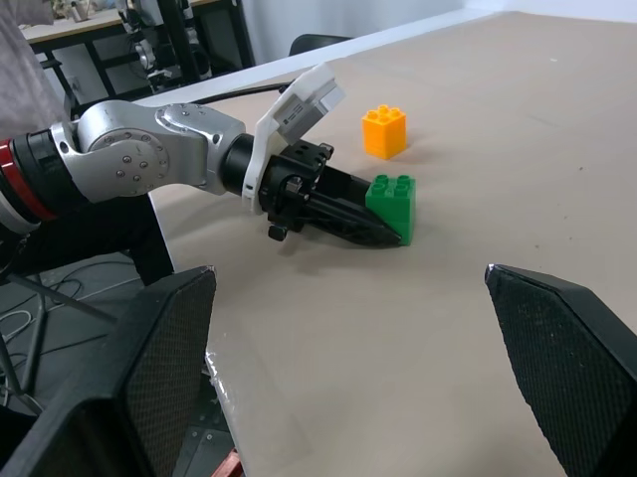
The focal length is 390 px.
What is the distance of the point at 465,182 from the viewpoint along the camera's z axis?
0.332 meters

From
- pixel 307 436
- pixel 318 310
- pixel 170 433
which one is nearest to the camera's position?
pixel 170 433

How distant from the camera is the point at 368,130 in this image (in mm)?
384

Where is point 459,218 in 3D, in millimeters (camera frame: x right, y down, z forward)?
(108, -15, 294)

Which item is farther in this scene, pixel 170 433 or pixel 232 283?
pixel 232 283

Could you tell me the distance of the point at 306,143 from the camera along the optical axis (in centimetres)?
28.7

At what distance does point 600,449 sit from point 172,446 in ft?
0.236

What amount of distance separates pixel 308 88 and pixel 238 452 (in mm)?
204

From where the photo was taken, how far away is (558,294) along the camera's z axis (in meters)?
0.075

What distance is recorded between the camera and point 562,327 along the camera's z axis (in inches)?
2.81

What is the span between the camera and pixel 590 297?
2.90 inches

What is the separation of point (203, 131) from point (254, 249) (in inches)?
3.71

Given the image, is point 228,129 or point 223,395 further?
point 228,129

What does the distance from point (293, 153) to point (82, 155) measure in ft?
0.446

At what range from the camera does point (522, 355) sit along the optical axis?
8.6 centimetres

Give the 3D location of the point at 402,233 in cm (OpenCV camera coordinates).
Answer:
(6.2, -0.4, 27.6)

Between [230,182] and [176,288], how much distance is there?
0.218 m

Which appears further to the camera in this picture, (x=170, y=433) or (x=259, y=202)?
(x=259, y=202)

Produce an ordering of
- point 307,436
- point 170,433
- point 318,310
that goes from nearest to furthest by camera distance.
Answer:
1. point 170,433
2. point 307,436
3. point 318,310

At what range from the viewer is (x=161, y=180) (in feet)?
0.912

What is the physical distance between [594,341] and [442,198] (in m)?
0.267

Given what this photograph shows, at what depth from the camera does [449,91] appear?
1.644ft

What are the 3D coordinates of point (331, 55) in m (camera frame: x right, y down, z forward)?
(0.034, -0.352, 0.754)
